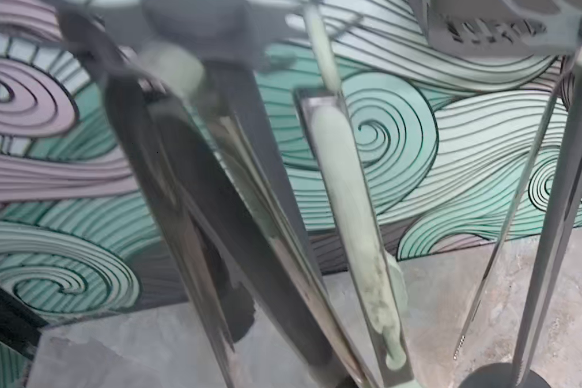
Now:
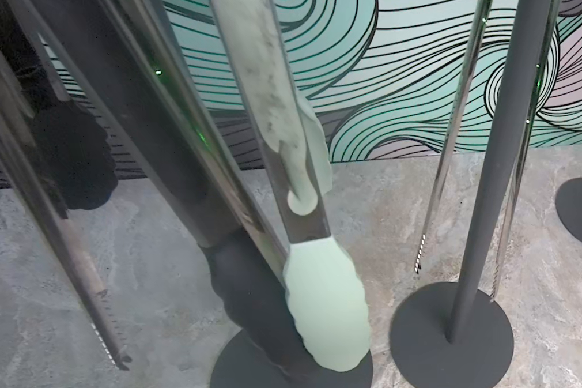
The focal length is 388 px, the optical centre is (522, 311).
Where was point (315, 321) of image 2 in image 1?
out of view
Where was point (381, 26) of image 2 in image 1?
[441, 152]
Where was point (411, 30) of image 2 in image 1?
[466, 151]
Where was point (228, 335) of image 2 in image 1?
out of view
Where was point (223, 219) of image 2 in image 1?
[340, 375]
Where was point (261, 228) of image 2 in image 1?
[366, 379]
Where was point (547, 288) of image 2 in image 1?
out of view
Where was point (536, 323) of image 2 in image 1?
out of view
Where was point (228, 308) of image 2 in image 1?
out of view
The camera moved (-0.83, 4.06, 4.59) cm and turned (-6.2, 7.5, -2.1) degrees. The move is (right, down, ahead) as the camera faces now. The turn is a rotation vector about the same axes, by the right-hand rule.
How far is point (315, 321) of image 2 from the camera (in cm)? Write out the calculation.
In image 1: out of view, so can't triangulate
Estimated depth ~ 18.8 cm
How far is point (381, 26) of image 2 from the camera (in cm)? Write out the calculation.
In image 1: (441, 152)
Lens distortion: small, but non-square pixels can throw off triangulation
Estimated depth ~ 44.7 cm
